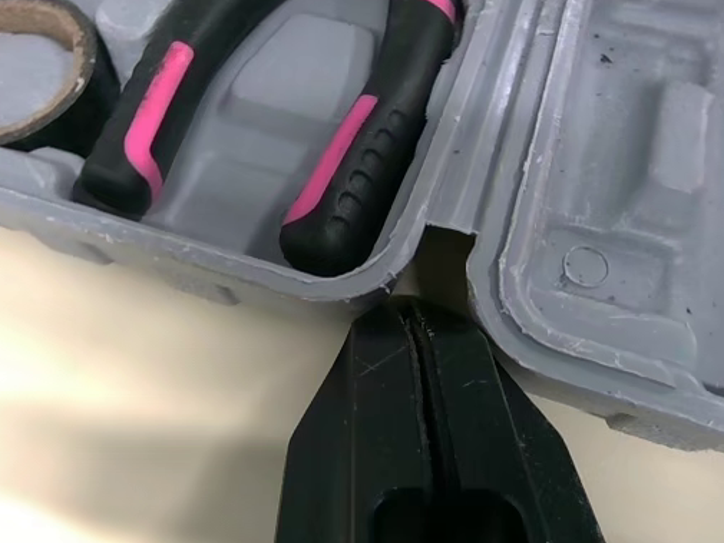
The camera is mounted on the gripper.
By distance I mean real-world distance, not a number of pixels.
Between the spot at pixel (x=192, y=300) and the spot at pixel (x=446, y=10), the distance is 0.072 m.
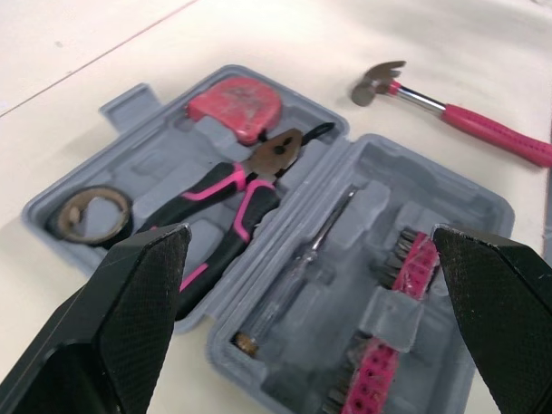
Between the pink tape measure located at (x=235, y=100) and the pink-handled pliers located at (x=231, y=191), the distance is 0.082 m.
